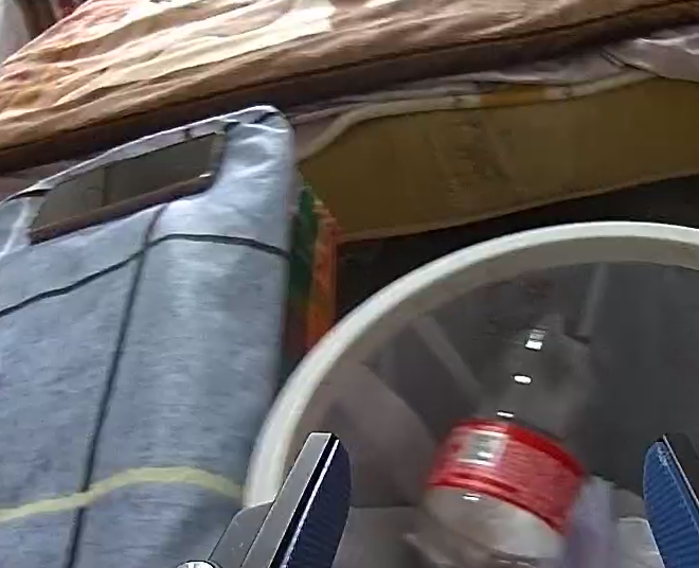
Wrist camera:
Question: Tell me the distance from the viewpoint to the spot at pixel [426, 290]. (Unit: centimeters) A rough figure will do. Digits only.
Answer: 28

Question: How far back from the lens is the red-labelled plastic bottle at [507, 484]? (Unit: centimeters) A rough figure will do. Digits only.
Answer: 22

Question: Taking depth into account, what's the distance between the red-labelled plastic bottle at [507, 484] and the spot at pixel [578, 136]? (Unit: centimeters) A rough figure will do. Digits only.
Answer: 62

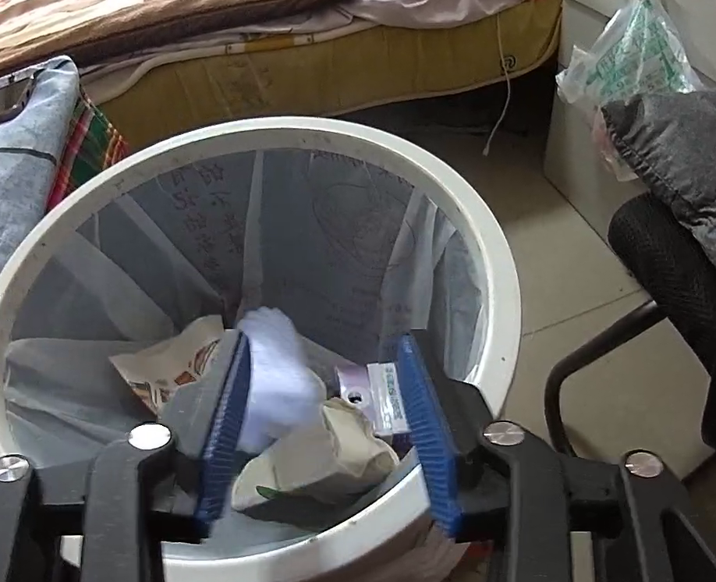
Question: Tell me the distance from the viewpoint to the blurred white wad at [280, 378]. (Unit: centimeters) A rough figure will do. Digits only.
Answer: 26

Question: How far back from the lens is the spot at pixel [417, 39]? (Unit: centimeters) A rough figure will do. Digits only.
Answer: 71

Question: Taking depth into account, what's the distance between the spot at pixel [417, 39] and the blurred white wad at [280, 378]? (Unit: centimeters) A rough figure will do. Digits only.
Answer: 65

